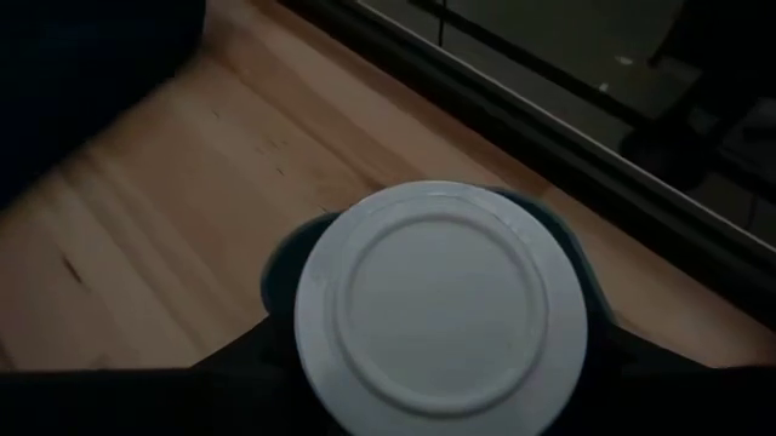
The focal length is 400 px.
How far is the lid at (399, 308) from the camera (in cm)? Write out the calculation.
Actual span ≈ 4.8 cm
Opposite edges: (296, 308), (583, 308)
Apparent span = 583 − 296 = 287 px
Distance from the camera = focal length × actual span / apparent span = 400 × 4.8 / 287 = 6.7 cm
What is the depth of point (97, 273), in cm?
19.1
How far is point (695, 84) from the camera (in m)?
1.064
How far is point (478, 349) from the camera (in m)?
0.063
